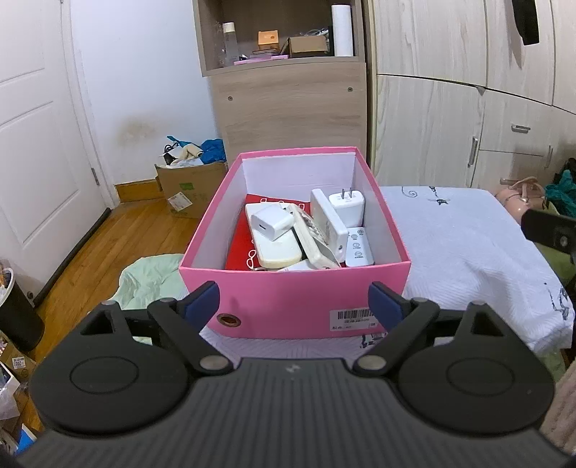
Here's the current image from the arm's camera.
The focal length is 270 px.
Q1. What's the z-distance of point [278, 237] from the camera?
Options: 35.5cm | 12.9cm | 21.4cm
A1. 35.5cm

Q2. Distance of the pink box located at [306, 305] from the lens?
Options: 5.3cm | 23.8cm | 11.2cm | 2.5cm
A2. 23.8cm

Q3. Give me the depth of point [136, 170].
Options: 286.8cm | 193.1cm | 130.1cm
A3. 130.1cm

